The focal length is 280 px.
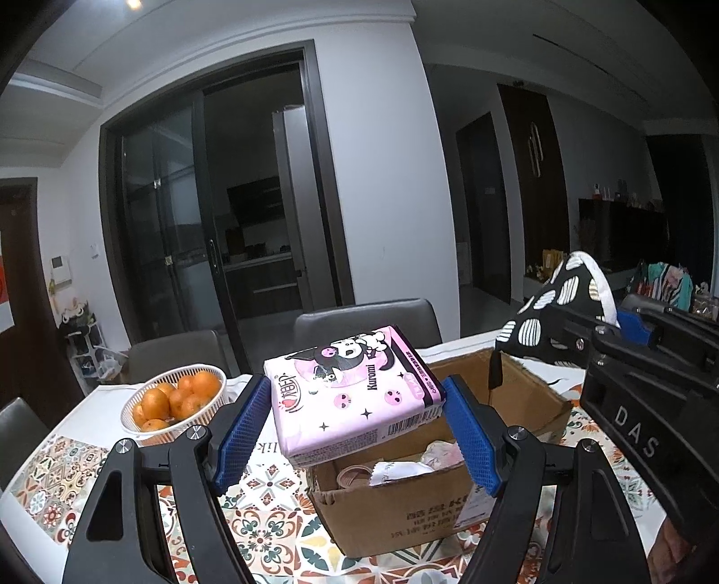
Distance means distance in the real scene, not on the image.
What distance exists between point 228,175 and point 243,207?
1.607 feet

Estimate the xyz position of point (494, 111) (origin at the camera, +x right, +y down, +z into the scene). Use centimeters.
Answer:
(136.1, -190.6, 196.5)

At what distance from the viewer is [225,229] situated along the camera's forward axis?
129.04 inches

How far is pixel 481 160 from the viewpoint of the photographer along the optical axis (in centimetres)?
256.5

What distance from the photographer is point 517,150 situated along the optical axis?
1911mm

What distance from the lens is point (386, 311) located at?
0.676 metres

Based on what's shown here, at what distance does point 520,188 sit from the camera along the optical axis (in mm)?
2024

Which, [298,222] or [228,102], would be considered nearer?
[298,222]

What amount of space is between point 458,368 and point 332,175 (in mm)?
1210

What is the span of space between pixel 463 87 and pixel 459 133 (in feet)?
2.539

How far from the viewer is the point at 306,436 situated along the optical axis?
0.094 m

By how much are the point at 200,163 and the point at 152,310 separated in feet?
3.273

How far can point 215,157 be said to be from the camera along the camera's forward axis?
2.874 meters

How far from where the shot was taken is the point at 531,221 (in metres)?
2.111

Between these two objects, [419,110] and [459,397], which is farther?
[419,110]

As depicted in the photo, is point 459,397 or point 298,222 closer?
point 459,397

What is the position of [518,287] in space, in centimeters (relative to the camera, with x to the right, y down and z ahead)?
(162.0, -17.8, 241.9)

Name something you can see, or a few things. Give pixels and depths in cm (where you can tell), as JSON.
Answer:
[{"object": "open cardboard box", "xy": [395, 507], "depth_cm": 16.7}, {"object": "patterned tablecloth", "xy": [67, 471]}]
